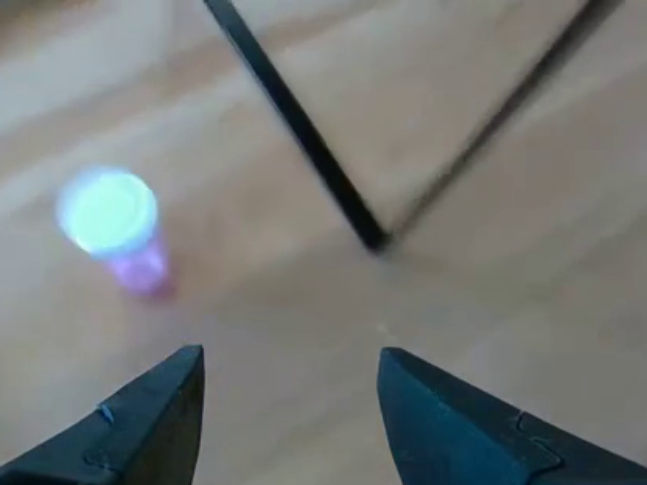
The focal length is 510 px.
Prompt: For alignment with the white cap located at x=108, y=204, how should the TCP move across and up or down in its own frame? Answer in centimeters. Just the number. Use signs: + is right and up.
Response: [-5.3, 2.7]

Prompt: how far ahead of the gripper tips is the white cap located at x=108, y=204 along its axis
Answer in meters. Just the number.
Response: 0.049

